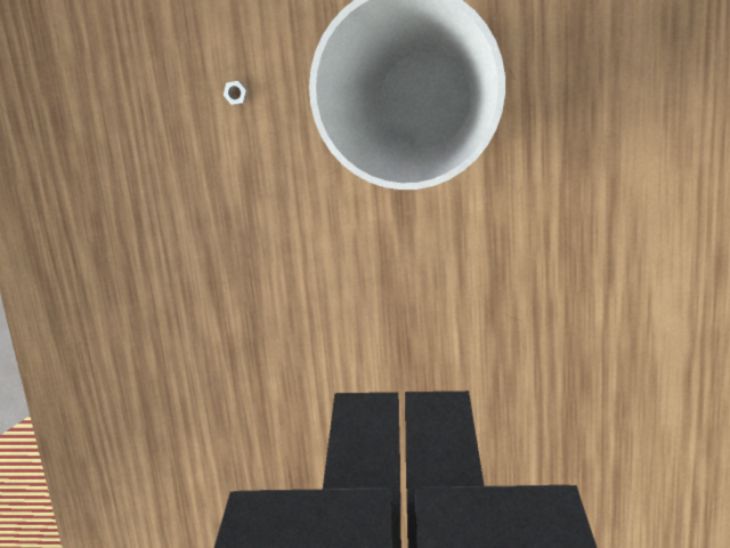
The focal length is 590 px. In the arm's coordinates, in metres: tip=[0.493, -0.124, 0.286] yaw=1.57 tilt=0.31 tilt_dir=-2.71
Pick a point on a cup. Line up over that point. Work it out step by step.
Cup: pixel (407, 89)
Going straight down, the gripper lands at: (457, 207)
Error right in the picture ≈ -0.030 m
Error up in the picture ≈ 0.070 m
Picture right, in the arm's axes = (cos(yaw), sin(yaw)) = (cos(1.57), sin(1.57)) = (0.001, 1.000)
Picture up, in the arm's axes = (-sin(yaw), cos(yaw)) = (-1.000, 0.001)
Move = error right × picture right + error up × picture up = -0.030 × (0.001, 1.000) + 0.070 × (-1.000, 0.001) = (-0.070, -0.030) m
Goal = tip + move = (0.493, -0.124) + (-0.070, -0.030) = (0.423, -0.154) m
Length of the move = √((-0.070)² + (-0.030)²) = 0.076 m
Lined up before moving (within 0.02 m)? 0.076 ≥ 0.02, so no
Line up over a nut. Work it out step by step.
Nut: pixel (230, 89)
Going straight down, the gripper lands at: (457, 207)
Error right in the picture ≈ -0.140 m
Error up in the picture ≈ 0.072 m
Picture right, in the arm's axes = (cos(yaw), sin(yaw)) = (cos(1.57), sin(1.57)) = (0.001, 1.000)
Picture up, in the arm's axes = (-sin(yaw), cos(yaw)) = (-1.000, 0.001)
Move = error right × picture right + error up × picture up = -0.140 × (0.001, 1.000) + 0.072 × (-1.000, 0.001) = (-0.072, -0.140) m
Goal = tip + move = (0.493, -0.124) + (-0.072, -0.140) = (0.421, -0.264) m
Length of the move = √((-0.072)² + (-0.140)²) = 0.157 m
Lined up before moving (within 0.02 m)? 0.157 ≥ 0.02, so no
